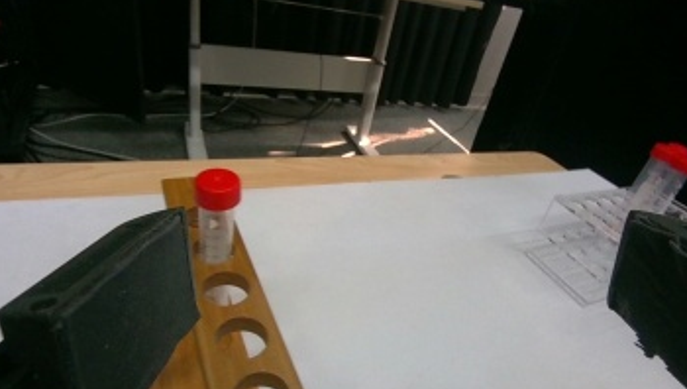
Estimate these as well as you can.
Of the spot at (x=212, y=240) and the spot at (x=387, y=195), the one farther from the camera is the spot at (x=387, y=195).
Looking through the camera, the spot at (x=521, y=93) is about 1.505m away.
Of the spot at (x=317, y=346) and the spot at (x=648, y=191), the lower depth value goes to the spot at (x=317, y=346).
